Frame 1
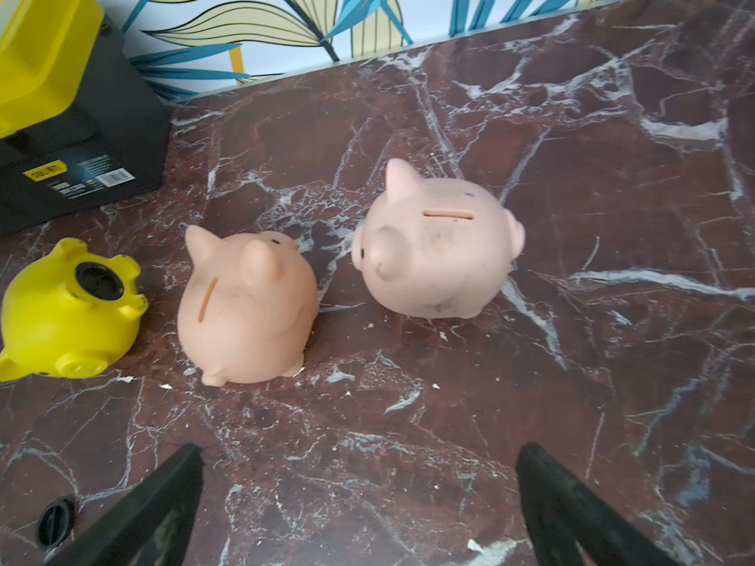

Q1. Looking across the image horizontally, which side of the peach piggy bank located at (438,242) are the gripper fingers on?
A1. left

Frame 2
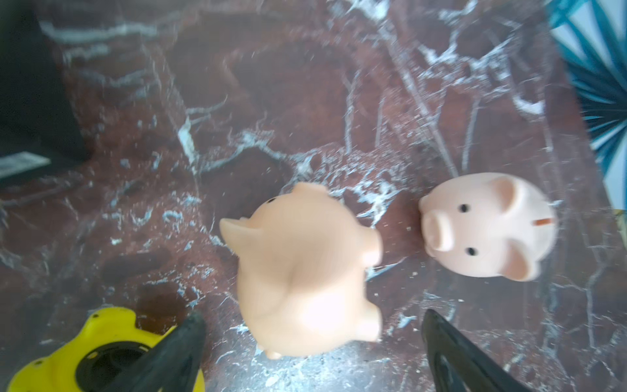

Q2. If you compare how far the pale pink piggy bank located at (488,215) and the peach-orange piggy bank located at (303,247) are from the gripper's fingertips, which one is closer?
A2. peach-orange piggy bank

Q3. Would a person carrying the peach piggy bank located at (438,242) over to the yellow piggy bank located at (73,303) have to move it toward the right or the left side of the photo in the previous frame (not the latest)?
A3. left

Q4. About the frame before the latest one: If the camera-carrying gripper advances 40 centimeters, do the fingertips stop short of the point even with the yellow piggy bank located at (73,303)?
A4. No

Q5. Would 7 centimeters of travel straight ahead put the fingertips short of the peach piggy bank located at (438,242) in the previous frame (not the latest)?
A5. Yes

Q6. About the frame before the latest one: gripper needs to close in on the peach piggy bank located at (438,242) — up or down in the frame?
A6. up

